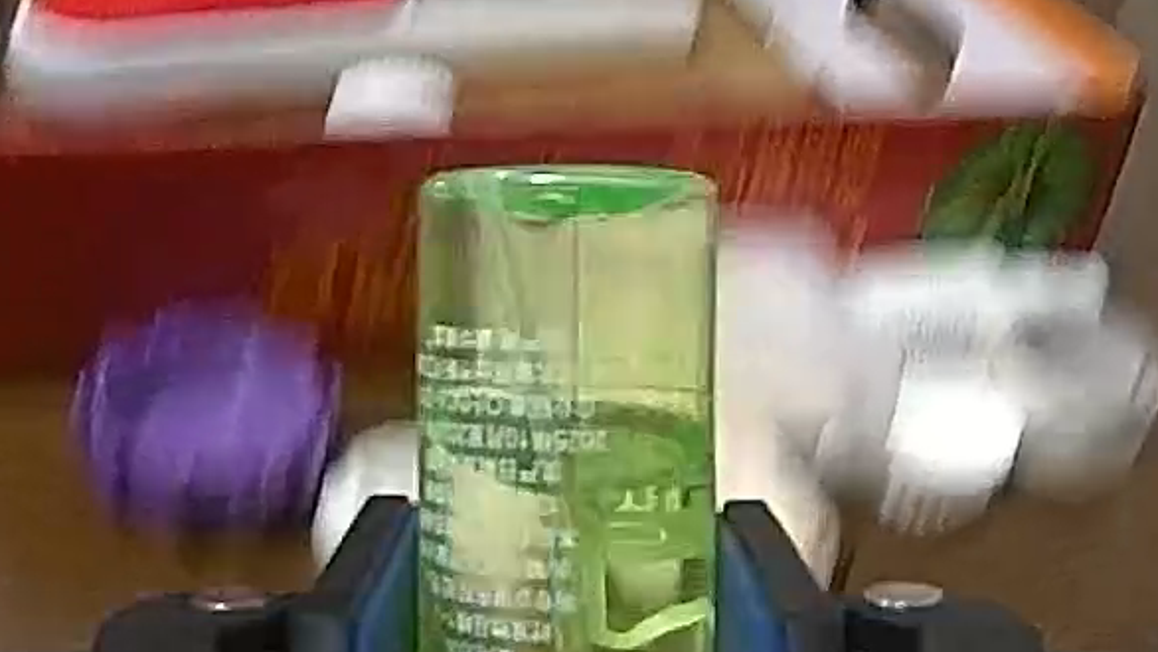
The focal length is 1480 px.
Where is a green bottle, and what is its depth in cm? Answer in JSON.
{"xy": [562, 364], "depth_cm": 13.2}
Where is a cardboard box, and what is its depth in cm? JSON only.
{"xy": [12, 230], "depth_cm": 29.1}
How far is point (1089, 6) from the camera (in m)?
0.647
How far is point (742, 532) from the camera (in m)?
0.137
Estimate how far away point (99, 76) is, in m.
0.415
